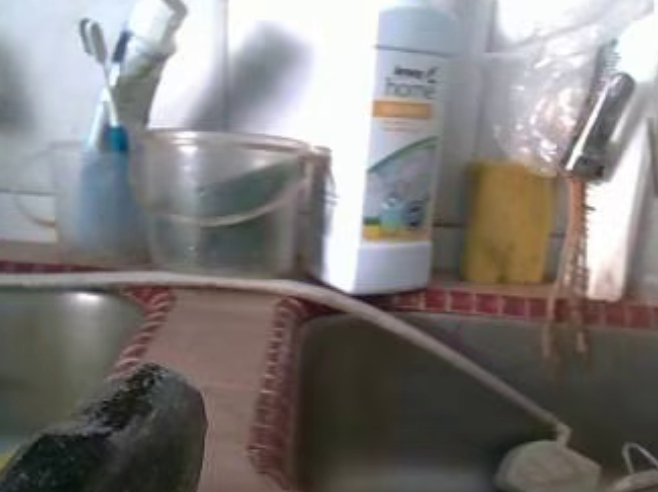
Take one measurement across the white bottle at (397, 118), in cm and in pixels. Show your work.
True size: about 7.5 cm
Opposite edges: (331, 110), (442, 124)
Size in pixels = sqrt((442 - 331)^2 + (124 - 110)^2) = 112 px
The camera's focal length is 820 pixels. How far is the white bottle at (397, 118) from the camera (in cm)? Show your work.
Depth = focal length * true size / size in pixels = 820 * 7.5 / 112 = 54.9 cm
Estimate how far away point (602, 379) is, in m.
0.61
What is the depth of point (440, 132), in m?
0.55
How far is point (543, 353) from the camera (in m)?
0.60
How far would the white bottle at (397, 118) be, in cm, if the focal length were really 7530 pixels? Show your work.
Depth = focal length * true size / size in pixels = 7530 * 7.5 / 112 = 504.2 cm
